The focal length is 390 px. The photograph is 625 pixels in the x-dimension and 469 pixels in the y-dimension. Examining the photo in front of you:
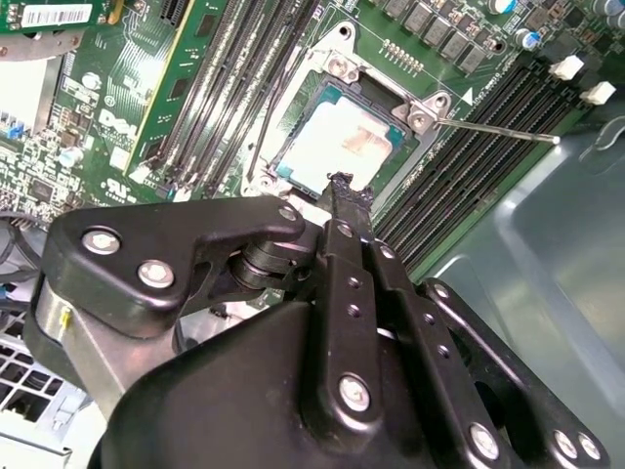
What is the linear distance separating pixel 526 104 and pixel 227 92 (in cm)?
14.2

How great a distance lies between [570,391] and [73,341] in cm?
15.2

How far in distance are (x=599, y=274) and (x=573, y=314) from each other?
0.018 metres

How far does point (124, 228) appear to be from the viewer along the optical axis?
0.248 ft

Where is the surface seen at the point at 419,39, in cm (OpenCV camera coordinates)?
(4.8, -8.6, 17.1)

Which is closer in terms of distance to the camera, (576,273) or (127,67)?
(576,273)

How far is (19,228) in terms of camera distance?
9.46 inches

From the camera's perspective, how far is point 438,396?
0.235ft

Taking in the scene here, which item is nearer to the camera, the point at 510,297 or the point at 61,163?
the point at 510,297

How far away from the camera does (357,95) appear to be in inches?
7.20

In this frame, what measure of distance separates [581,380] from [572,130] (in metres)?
0.121

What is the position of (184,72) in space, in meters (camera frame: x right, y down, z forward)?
(-0.055, -0.069, 0.167)

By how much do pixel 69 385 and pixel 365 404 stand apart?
25.0 cm

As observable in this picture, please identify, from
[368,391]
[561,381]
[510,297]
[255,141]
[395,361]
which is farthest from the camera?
[255,141]

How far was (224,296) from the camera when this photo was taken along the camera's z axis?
105 mm

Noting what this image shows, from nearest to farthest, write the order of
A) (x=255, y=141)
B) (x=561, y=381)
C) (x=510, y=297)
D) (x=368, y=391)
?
(x=368, y=391), (x=561, y=381), (x=510, y=297), (x=255, y=141)

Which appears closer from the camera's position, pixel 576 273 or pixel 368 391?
pixel 368 391

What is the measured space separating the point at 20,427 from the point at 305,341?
0.229 m

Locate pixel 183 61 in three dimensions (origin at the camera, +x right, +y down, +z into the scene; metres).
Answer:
(-0.053, -0.071, 0.159)

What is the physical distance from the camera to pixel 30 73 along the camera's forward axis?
17.8 cm

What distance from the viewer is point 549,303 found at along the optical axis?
6.22 inches

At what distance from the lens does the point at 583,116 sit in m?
0.184

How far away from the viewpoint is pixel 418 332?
0.087 m
